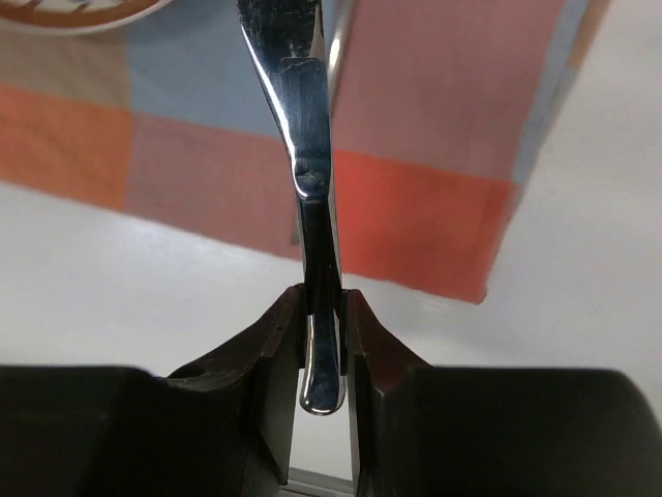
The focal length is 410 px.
pixel column 10, row 246 depth (from camera): 10 inches
depth reading for pixel column 336, row 106: 8 inches
real distance pixel column 529, row 227 to pixel column 10, row 246: 12 inches
pixel column 101, row 105 depth from viewpoint: 8 inches
range to pixel column 589, row 346: 10 inches
depth at pixel column 529, row 227: 9 inches
3D distance between pixel column 13, row 197 and pixel column 336, row 106: 8 inches
pixel column 13, row 197 depth estimate: 9 inches
